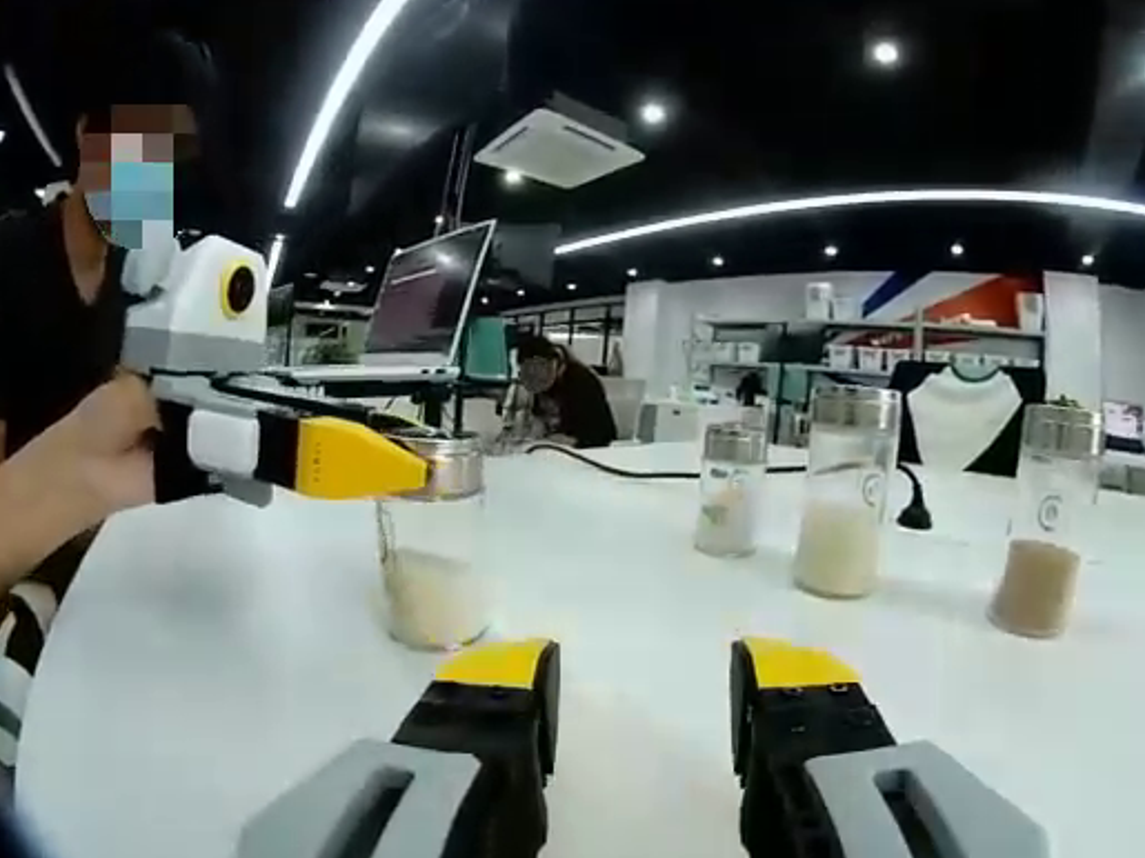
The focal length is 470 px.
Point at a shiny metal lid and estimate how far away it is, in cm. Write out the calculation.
Pixel: (730, 443)
Edges: (703, 443), (765, 443)
Size in the image = 765 - 703 = 62 px
True size ~ 4.2 cm
Distance from the camera = focal length * true size / size in the image = 470 * 4.2 / 62 = 31.8 cm
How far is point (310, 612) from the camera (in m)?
0.17
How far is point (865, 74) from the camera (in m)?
1.98
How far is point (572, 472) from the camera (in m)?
0.59
